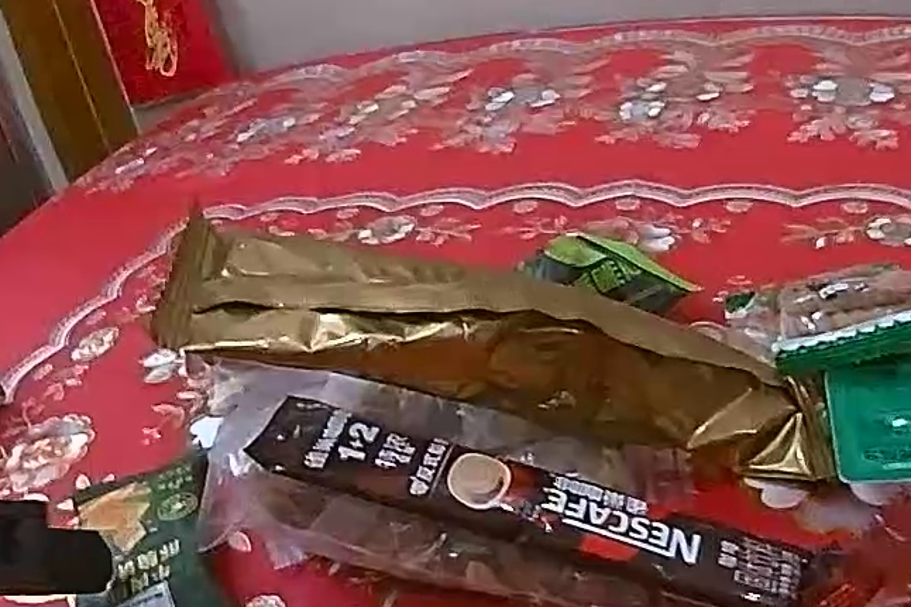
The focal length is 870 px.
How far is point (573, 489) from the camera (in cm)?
20.7
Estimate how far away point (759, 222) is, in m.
0.352
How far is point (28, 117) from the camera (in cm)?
76.3
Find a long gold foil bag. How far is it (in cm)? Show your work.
Location: (561, 357)
Edges: (491, 404), (522, 275)
Size in the image = sqrt((522 - 491)^2 + (404 - 275)^2) = 133 px
Real size: about 3.2 cm
Depth = focal length * real size / size in the image = 870 * 3.2 / 133 = 20.9 cm
